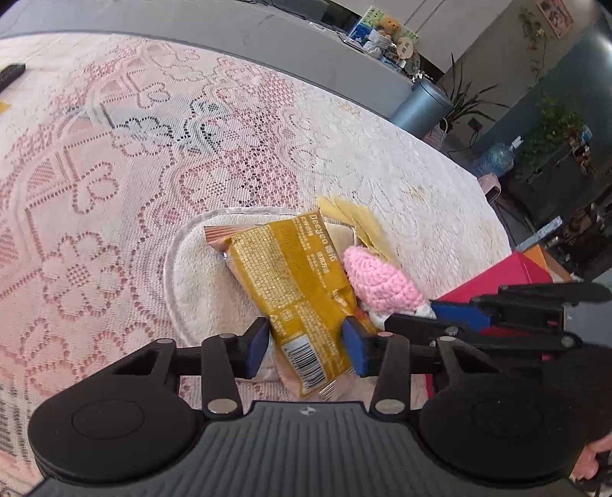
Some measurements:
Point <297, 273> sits 6.7 inches from the camera.
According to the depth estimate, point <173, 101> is 9.7 inches from the camera.
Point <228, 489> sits 1.4 inches from the camera.
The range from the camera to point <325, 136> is 13.5 inches.
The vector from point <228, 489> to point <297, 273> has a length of 5.5 inches.
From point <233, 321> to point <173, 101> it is 9.4 inches.
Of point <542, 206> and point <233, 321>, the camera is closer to point <233, 321>.
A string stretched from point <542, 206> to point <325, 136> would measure 136.2 inches.
